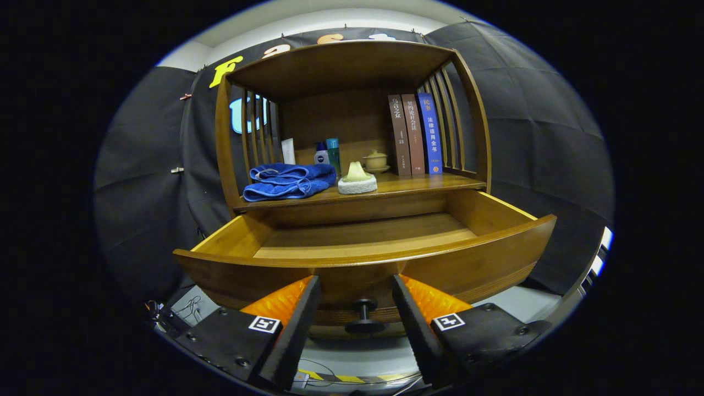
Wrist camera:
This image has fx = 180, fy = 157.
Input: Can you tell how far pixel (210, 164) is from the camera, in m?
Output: 0.85 m
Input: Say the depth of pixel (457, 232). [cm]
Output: 35 cm
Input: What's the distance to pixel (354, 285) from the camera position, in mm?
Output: 143 mm
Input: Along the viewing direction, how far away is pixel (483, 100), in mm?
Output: 615 mm
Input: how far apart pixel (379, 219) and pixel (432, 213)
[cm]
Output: 15 cm
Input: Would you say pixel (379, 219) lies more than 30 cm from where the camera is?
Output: Yes
